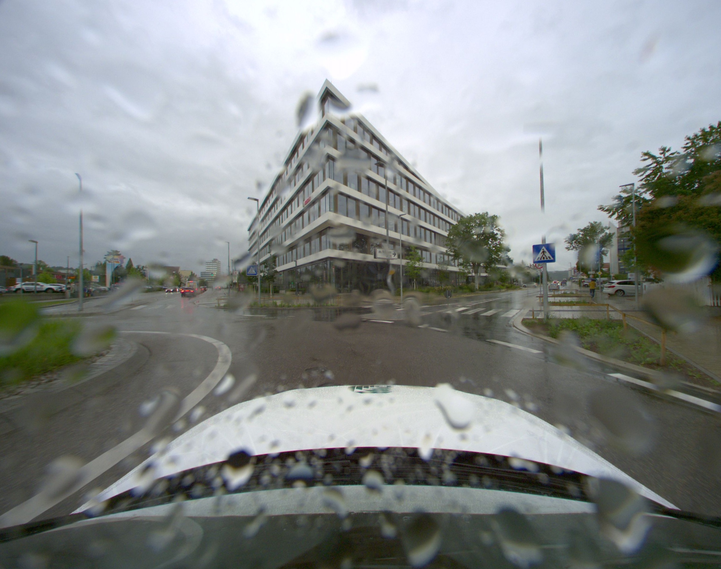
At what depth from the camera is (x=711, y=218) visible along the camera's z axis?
9.38 m

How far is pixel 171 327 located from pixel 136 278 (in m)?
83.6

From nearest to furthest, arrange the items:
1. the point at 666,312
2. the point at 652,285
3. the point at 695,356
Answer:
the point at 695,356, the point at 666,312, the point at 652,285

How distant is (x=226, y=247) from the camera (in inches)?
768

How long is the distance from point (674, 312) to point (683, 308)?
1.62m

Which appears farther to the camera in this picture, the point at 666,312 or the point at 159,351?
the point at 666,312

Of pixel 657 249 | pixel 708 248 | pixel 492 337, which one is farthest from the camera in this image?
pixel 657 249

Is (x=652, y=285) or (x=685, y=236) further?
(x=652, y=285)

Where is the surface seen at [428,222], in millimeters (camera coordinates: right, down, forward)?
(3269, -3088, 13943)

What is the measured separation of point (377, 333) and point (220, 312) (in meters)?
15.1

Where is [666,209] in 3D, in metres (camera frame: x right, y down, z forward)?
(12.15, -2.94, 10.87)

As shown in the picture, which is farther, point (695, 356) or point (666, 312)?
point (666, 312)

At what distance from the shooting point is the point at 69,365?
4.42 meters

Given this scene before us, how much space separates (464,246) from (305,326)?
131 feet

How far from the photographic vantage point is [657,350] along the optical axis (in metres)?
5.38

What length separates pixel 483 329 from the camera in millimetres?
9330

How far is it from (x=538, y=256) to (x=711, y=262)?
19.0 feet

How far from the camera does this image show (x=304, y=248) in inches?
1867

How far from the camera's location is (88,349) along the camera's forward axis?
4.71m

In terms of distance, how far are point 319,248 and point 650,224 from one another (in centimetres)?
3493

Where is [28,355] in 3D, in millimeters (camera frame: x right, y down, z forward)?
(-4871, 1039, 3895)

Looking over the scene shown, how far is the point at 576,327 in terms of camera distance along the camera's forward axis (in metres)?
8.78

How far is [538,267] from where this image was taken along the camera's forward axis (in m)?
19.9
